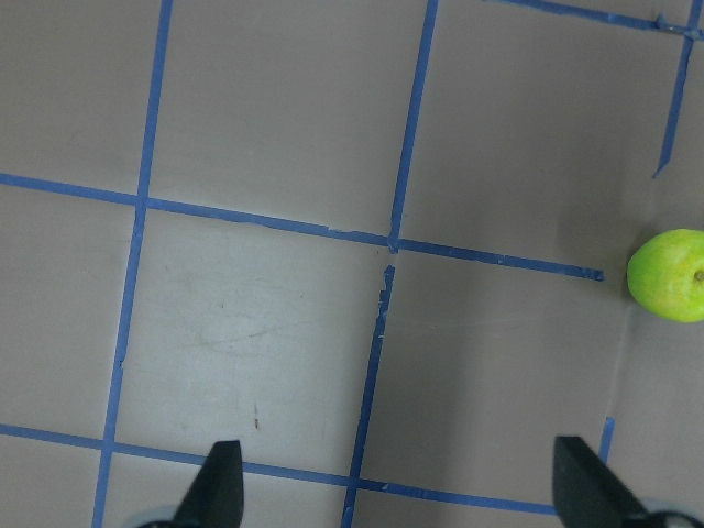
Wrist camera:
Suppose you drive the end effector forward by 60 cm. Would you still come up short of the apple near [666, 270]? no
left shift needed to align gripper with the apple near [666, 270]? no
